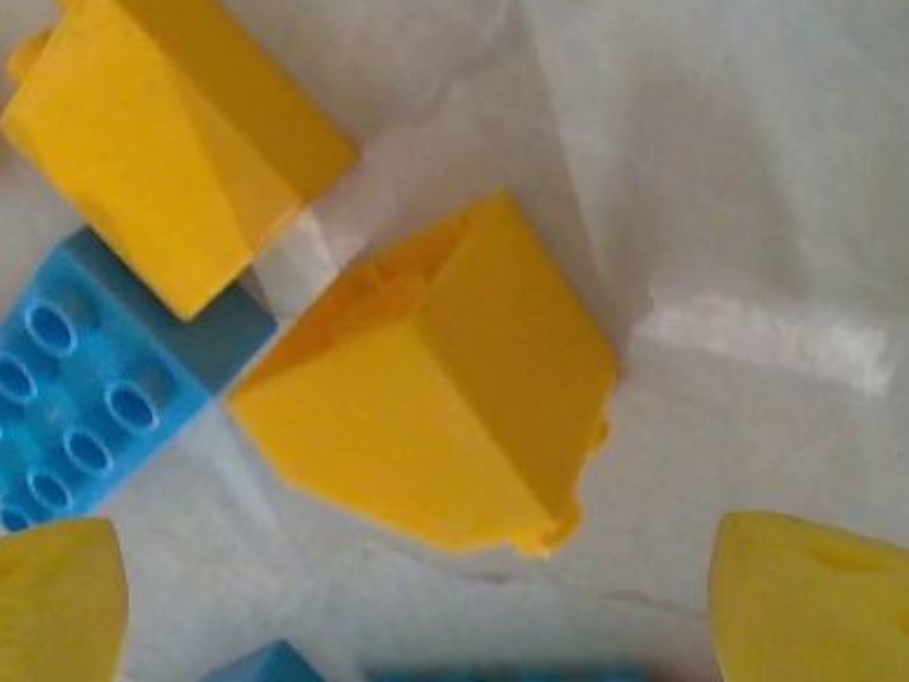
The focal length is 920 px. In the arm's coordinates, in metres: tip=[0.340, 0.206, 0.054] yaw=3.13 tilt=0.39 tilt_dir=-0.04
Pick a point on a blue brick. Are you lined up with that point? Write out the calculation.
Blue brick: pixel (83, 385)
Where the gripper would land: (449, 494)
Offset right in the picture ≈ -0.064 m
Offset up in the picture ≈ -0.012 m, after correcting for the viewing angle (in raw pixels, the point is above the landing spot)
Picture right, in the arm's axes = (cos(yaw), sin(yaw)) = (cos(3.13), sin(3.13)) = (-1.000, 0.012)
Picture up, in the arm's axes = (-sin(yaw), cos(yaw)) = (-0.012, -1.000)
Move = offset right × picture right + offset up × picture up = -0.064 × (-1.000, 0.012) + (-0.012) × (-0.012, -1.000) = (0.064, 0.011) m
New position = tip + move = (0.340, 0.206) + (0.064, 0.011) = (0.404, 0.217) m
Length of the move = √(0.064² + 0.011²) = 0.065 m
Lined up (within 0.02 m)? 0.065 ≥ 0.02, so no
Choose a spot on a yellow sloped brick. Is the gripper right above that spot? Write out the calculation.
Yellow sloped brick: pixel (429, 376)
Where the gripper would land: (449, 494)
Offset right in the picture ≈ -0.001 m
Offset up in the picture ≈ 0.015 m
Picture right, in the arm's axes = (cos(yaw), sin(yaw)) = (cos(3.13), sin(3.13)) = (-1.000, 0.012)
Picture up, in the arm's axes = (-sin(yaw), cos(yaw)) = (-0.012, -1.000)
Move = offset right × picture right + offset up × picture up = -0.001 × (-1.000, 0.012) + 0.015 × (-0.012, -1.000) = (0.001, -0.015) m
New position = tip + move = (0.340, 0.206) + (0.001, -0.015) = (0.341, 0.191) m
Length of the move = √(0.001² + (-0.015)²) = 0.015 m
Lined up (within 0.02 m)? 0.015 < 0.02, so yes
